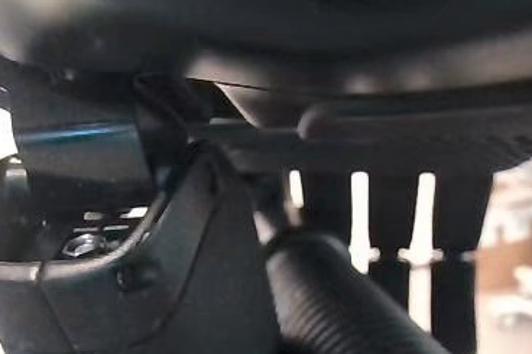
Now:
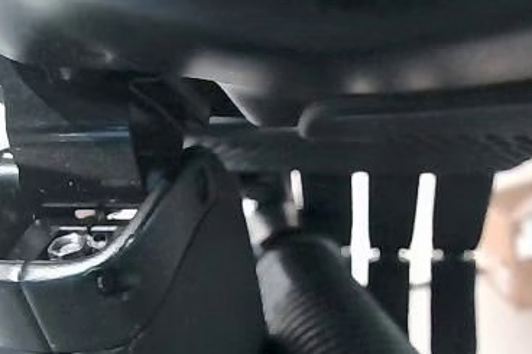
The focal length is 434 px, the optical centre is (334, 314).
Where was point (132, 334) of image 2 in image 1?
on the gripper
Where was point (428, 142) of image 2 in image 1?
on the gripper
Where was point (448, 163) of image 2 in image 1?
on the gripper
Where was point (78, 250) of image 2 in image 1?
moved
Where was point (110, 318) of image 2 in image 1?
on the gripper
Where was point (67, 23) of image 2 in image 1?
on the gripper
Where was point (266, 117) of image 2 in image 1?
on the gripper
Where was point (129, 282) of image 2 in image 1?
on the gripper
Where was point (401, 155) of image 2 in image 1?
on the gripper
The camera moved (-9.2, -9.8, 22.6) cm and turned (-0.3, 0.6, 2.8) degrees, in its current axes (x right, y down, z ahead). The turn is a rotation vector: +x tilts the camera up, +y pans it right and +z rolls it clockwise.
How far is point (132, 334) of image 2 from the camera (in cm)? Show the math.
Match in image 1: it moves with the camera, so can't triangulate
Estimated depth ≈ 5.4 cm
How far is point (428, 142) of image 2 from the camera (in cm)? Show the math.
Match in image 1: it moves with the camera, so can't triangulate
Estimated depth ≈ 7.7 cm
